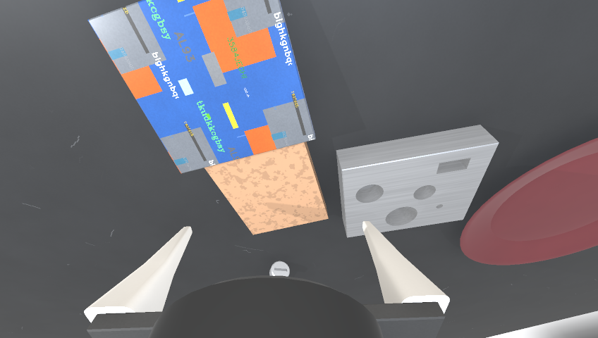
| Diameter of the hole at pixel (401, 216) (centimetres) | 2.3 cm |
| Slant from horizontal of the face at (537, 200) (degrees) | 0° |
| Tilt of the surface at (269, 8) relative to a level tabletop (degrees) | 13° |
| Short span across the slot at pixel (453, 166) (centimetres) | 0.9 cm |
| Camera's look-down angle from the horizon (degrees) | 47° |
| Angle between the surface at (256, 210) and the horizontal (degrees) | 0° |
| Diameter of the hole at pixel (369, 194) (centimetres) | 1.8 cm |
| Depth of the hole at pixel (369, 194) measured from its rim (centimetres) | 1.2 cm |
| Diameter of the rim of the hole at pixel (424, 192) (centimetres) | 1.4 cm |
